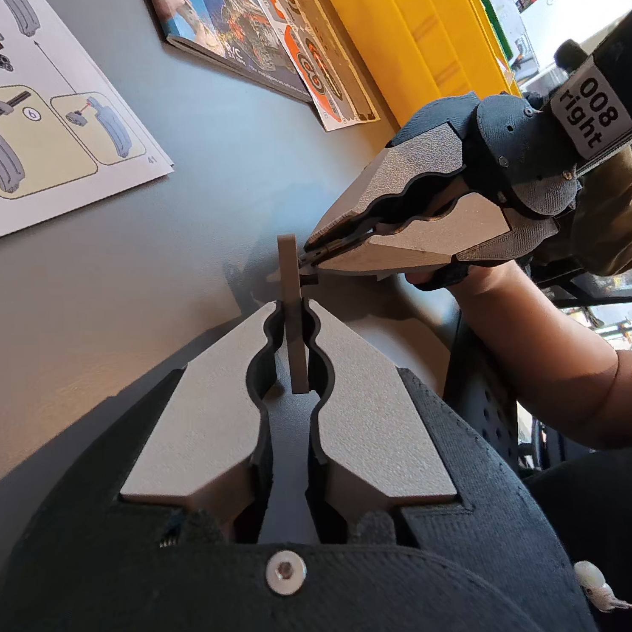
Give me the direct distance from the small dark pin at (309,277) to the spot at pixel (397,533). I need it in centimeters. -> 10.9 cm
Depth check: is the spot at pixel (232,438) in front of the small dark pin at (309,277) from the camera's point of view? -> Yep
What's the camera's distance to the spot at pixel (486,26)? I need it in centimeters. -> 49.1 cm
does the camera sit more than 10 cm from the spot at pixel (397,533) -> Nope
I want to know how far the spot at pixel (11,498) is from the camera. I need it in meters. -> 0.080 m
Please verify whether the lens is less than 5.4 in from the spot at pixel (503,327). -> Nope
